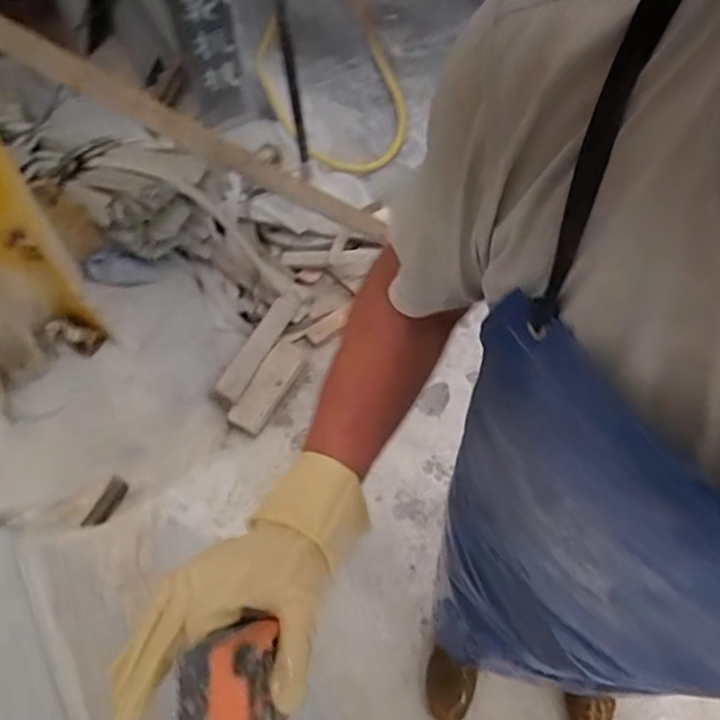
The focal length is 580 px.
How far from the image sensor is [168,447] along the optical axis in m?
1.48

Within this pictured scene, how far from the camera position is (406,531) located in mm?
1348

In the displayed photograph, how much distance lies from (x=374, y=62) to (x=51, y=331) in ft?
5.99

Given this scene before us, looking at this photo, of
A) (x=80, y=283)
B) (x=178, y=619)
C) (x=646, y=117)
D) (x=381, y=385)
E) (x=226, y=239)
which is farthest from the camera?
(x=226, y=239)

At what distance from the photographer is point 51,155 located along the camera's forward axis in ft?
5.78

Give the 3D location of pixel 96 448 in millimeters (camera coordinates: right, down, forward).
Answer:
(-640, 215, 1411)

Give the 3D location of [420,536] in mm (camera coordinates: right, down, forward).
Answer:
(140, 406, 1338)

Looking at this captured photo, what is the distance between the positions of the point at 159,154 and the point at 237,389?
68.9 centimetres

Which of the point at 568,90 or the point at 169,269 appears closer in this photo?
the point at 568,90

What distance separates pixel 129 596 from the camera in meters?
0.63

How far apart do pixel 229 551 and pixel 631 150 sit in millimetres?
336

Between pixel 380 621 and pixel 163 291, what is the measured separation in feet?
3.34

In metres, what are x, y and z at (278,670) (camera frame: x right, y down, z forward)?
(-0.050, 0.189, 0.354)

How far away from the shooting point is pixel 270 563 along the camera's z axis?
39.2 centimetres

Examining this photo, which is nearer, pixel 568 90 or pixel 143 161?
pixel 568 90

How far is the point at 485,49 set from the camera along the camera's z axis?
0.25m

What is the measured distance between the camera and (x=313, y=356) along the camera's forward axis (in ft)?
5.30

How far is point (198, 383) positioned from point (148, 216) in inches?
17.91

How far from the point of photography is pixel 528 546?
0.39 m

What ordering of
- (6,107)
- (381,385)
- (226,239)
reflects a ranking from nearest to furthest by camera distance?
(381,385)
(226,239)
(6,107)

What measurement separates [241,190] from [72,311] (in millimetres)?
689

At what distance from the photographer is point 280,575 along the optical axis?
39.1 centimetres
